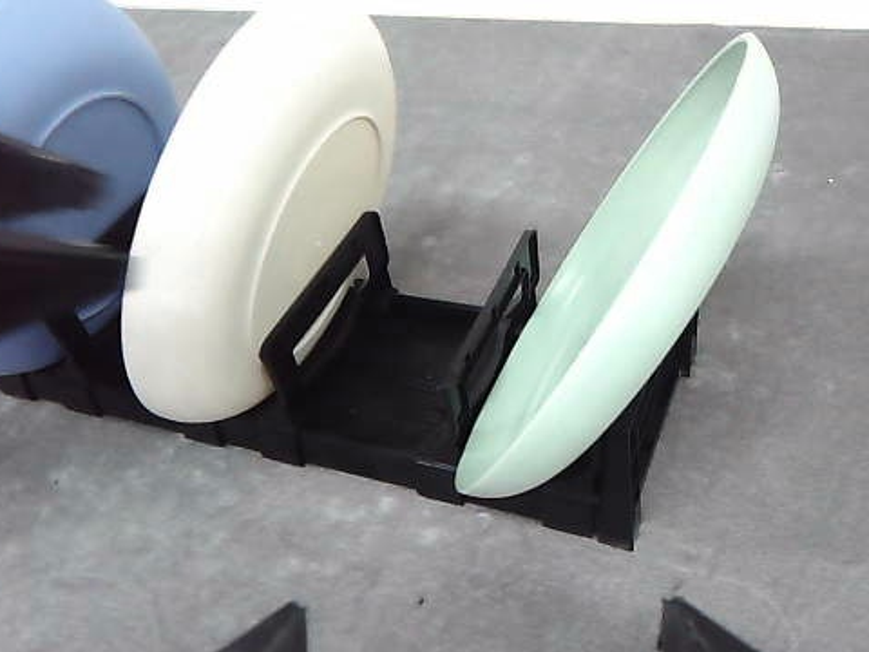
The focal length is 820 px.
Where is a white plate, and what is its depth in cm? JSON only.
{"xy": [636, 276], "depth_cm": 23.7}
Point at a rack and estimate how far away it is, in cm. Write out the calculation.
Position in the image: (382, 402)
Endpoints: (304, 465), (367, 211)
Apparent size = sqrt((367 - 304)^2 + (465 - 211)^2) = 262 px
True size: about 13.2 cm
Depth = focal length * true size / apparent size = 820 * 13.2 / 262 = 41.3 cm
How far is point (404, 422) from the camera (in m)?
0.418
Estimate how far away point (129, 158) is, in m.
0.427
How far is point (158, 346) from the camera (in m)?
0.315
